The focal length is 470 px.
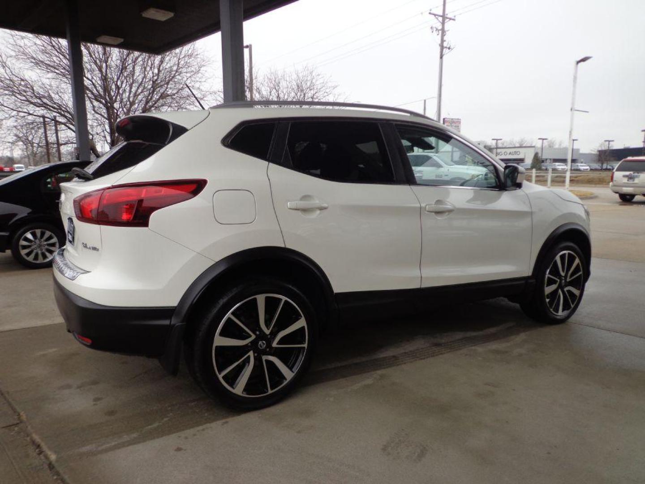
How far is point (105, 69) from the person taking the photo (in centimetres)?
1916

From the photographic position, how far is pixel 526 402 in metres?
2.83

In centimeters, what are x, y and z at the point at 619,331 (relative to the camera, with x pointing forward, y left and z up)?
(409, -256, -77)

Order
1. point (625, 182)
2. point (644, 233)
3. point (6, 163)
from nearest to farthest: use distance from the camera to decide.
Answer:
point (644, 233) → point (625, 182) → point (6, 163)

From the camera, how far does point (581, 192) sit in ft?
76.9

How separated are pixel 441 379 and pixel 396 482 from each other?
3.68 ft

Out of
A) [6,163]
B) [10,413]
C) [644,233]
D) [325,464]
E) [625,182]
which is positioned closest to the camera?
[325,464]

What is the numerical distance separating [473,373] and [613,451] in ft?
3.21

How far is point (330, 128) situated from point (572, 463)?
88.5 inches

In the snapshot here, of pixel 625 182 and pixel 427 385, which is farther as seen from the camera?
pixel 625 182

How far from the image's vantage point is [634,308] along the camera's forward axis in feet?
15.6

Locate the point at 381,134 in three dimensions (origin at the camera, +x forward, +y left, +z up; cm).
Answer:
(322, -40, 73)

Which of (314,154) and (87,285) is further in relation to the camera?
(314,154)

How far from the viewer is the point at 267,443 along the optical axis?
7.93 ft

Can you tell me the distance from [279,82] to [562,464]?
1154 inches

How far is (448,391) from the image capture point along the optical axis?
116 inches

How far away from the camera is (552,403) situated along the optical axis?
9.26 feet

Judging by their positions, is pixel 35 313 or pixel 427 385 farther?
pixel 35 313

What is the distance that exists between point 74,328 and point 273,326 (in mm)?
1038

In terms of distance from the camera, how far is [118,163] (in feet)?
8.73

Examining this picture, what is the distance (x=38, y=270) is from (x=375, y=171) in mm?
5663

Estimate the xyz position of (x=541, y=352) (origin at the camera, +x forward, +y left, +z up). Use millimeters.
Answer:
(3602, -1661, -838)

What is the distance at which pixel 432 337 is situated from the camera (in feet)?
12.9
